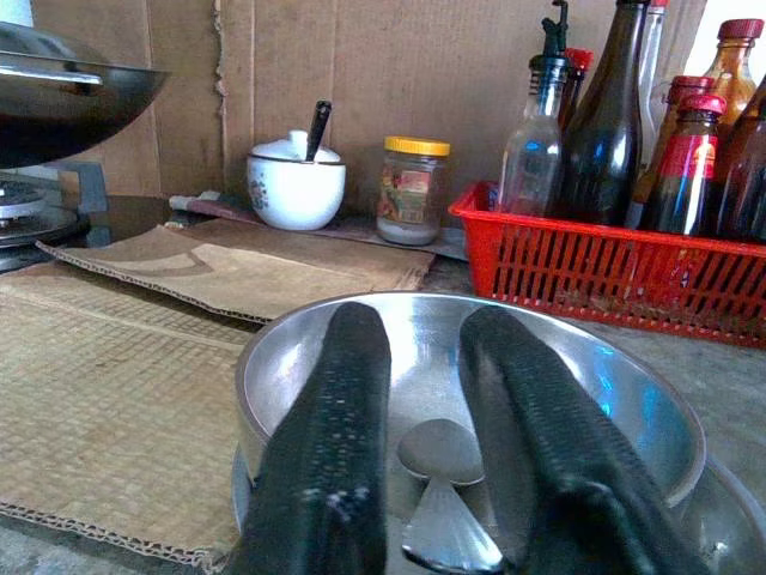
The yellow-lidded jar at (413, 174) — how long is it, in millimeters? 113 mm
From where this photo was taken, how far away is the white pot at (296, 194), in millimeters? 537 mm
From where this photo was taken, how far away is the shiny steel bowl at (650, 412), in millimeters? 169 mm
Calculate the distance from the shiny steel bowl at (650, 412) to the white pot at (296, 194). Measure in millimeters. 438 mm
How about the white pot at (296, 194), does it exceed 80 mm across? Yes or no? Yes
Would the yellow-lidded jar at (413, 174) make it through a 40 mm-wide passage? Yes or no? No
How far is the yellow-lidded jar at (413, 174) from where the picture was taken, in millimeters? 522 mm
